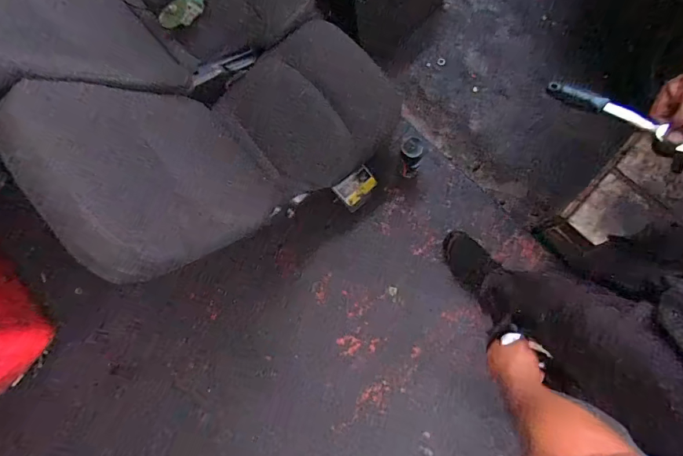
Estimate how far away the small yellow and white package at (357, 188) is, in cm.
119.3
